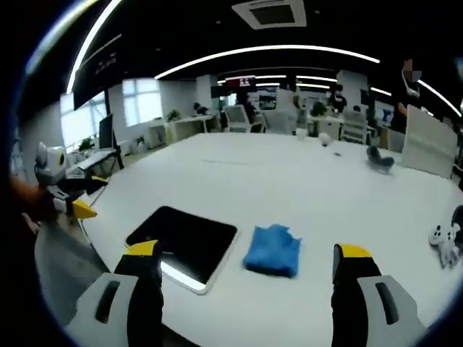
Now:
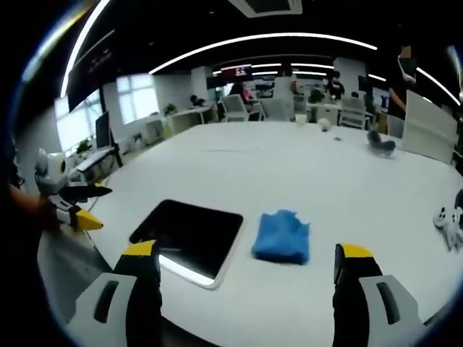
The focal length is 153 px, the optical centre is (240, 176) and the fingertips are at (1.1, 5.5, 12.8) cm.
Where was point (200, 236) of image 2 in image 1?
[194, 243]
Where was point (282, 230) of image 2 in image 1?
[273, 244]
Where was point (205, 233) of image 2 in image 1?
[199, 241]
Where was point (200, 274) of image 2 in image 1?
[192, 278]
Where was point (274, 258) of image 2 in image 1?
[264, 270]
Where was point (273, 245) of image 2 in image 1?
[264, 258]
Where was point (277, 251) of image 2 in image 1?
[267, 263]
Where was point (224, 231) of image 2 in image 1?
[218, 240]
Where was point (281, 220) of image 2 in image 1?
[273, 234]
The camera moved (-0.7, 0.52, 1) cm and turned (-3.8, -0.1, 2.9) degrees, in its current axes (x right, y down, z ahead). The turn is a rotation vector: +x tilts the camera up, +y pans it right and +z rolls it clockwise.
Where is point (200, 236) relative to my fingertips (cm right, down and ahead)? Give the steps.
Same point in image 1: (194, 243)
Lens distortion: small
Corrected for the turn = (194, 243) rotated by (3.8, 0.1, -2.9) degrees = (199, 233)
Disparity in y = 233 - 236 = -3 px, too small to triangulate
Estimated depth ~ 26.7 cm
Right of the camera ~ -7.6 cm
Down from the camera ~ 11.3 cm
Offset = (right, down, depth) - fingertips = (-7.6, 11.3, 26.7) - (1.1, 5.5, 12.8) = (-8.7, 5.8, 13.9) cm
If I closed now, would that point be between the fingertips? no
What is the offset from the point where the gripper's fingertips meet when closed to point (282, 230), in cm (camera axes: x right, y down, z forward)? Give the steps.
Same point in image 1: (273, 244)
Lens distortion: small
Corrected for the turn = (273, 244) rotated by (3.8, 0.1, -2.9) degrees = (275, 231)
Disparity in x = 275 - 282 = -7 px, too small to triangulate
Estimated depth ~ 23.5 cm
Right of the camera ~ 6.8 cm
Down from the camera ~ 8.9 cm
Offset = (right, down, depth) - fingertips = (6.8, 8.9, 23.5) - (1.1, 5.5, 12.8) = (5.7, 3.4, 10.7) cm
If I closed now, would that point be between the fingertips? no
